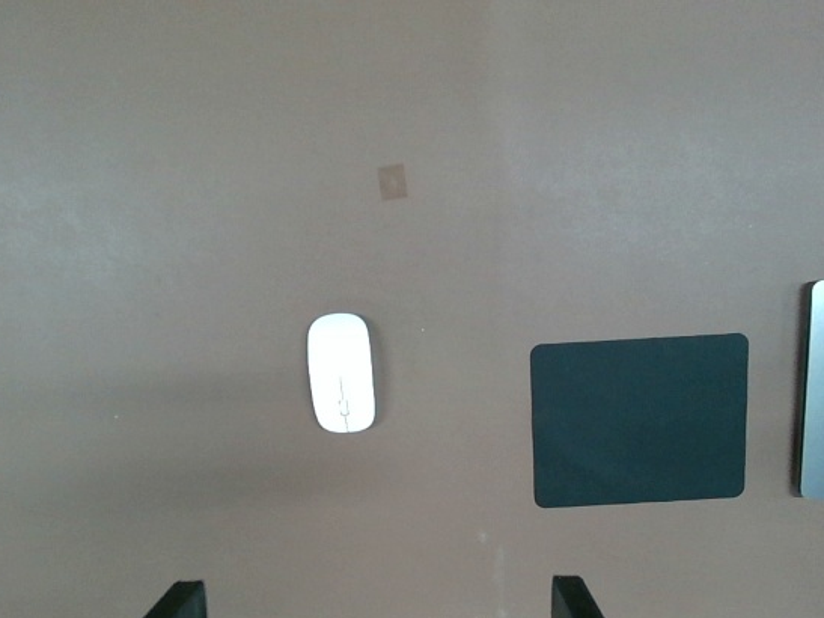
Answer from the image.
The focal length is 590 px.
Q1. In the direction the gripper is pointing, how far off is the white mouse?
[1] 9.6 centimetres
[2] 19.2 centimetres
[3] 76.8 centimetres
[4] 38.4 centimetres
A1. 4

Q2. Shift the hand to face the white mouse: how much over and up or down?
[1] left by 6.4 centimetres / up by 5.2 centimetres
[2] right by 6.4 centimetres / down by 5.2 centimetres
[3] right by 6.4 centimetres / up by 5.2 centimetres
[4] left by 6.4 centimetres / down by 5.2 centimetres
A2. 1

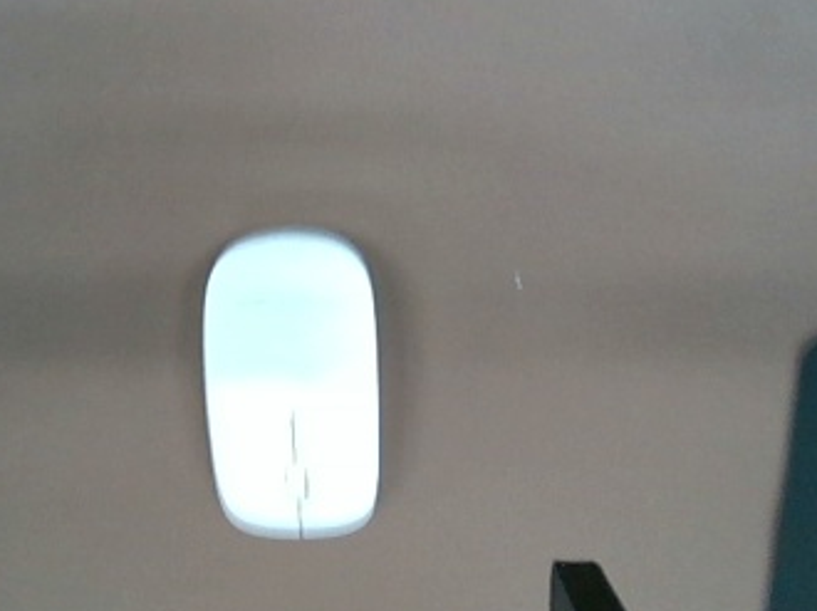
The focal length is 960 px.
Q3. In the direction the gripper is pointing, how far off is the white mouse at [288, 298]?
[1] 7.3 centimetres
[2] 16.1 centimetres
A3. 2

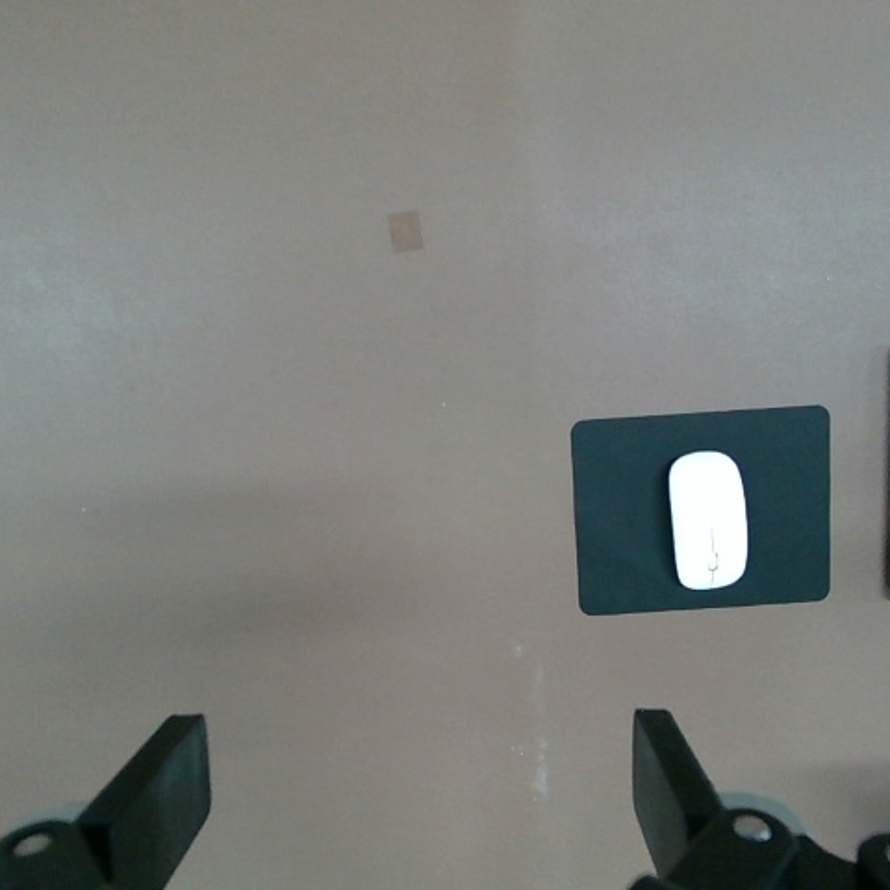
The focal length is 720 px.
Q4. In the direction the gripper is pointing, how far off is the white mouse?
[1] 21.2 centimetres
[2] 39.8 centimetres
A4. 2

